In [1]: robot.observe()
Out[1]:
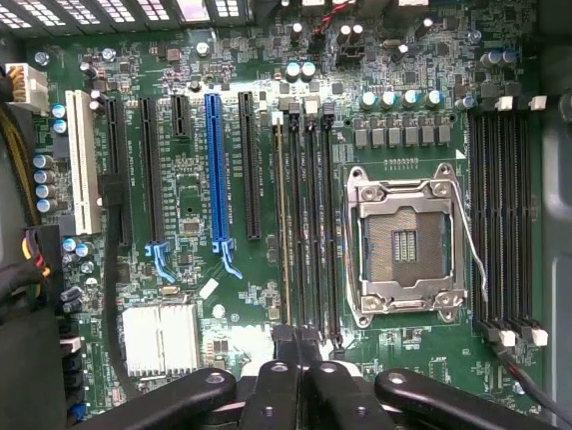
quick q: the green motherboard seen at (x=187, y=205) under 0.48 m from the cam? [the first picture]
yep
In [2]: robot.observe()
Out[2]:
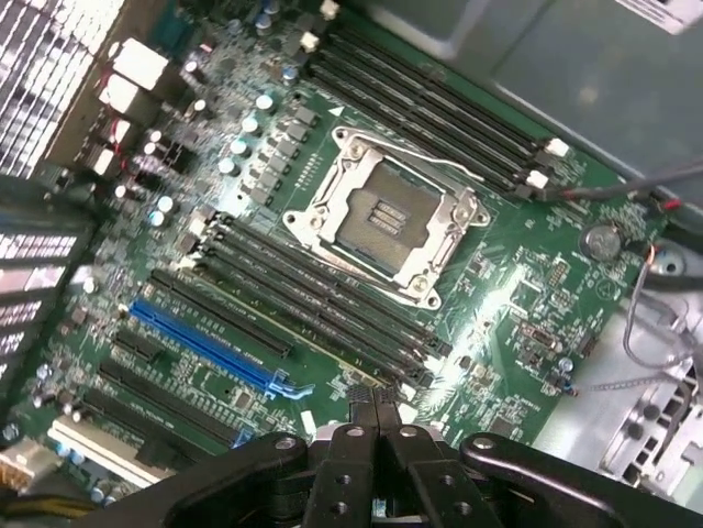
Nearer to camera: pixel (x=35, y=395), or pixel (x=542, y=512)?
pixel (x=542, y=512)
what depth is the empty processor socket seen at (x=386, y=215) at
0.249 m
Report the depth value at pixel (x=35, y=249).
0.211 m
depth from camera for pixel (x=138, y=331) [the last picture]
0.254 m
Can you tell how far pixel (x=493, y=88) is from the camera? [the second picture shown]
0.242 m
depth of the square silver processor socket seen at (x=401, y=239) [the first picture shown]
0.253 m
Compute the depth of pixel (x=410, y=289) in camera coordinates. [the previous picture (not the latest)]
0.252 m
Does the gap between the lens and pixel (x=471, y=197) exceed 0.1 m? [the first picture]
yep
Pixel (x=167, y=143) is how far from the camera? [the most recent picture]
0.244 m
